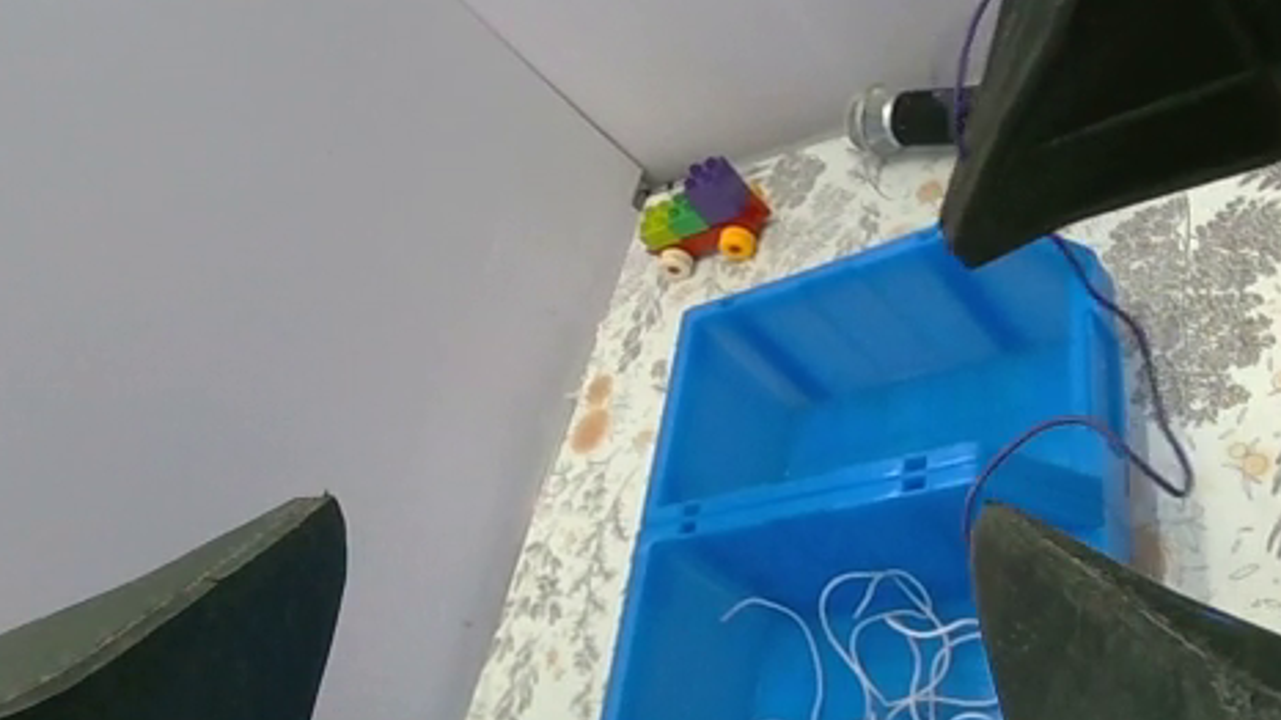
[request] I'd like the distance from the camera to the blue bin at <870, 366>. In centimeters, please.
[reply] The depth of the blue bin at <870, 366> is 67.6 centimeters.
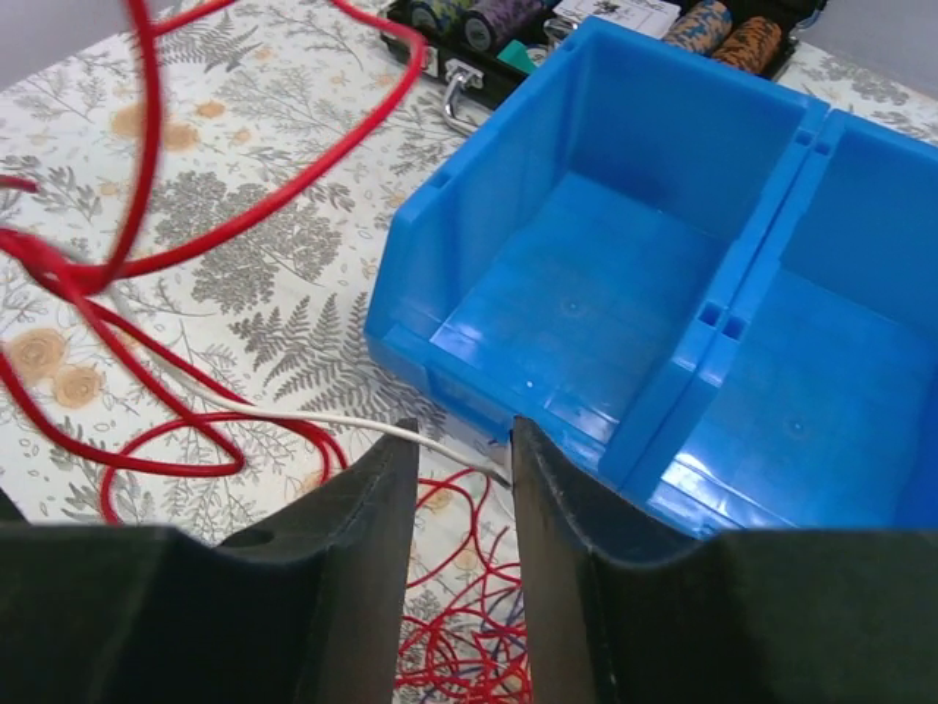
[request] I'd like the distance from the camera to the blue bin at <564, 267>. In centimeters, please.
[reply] The depth of the blue bin at <564, 267> is 39.4 centimeters.
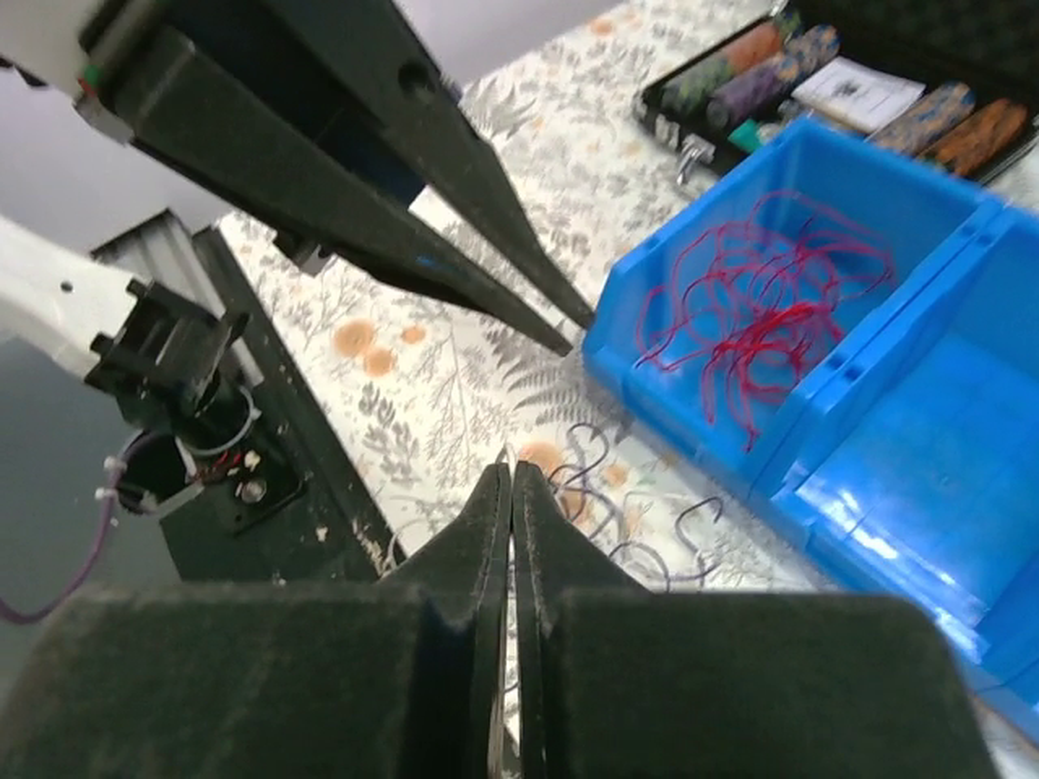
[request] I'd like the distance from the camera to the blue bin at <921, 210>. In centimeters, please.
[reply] The depth of the blue bin at <921, 210> is 43.2 centimeters.
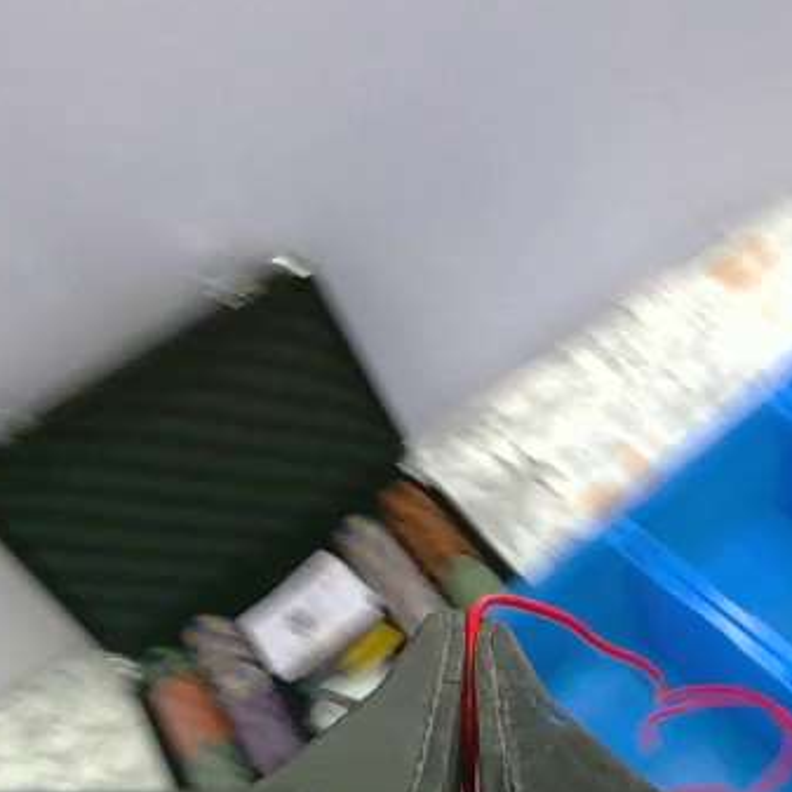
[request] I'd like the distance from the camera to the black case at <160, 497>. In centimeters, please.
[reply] The depth of the black case at <160, 497> is 70.9 centimeters.
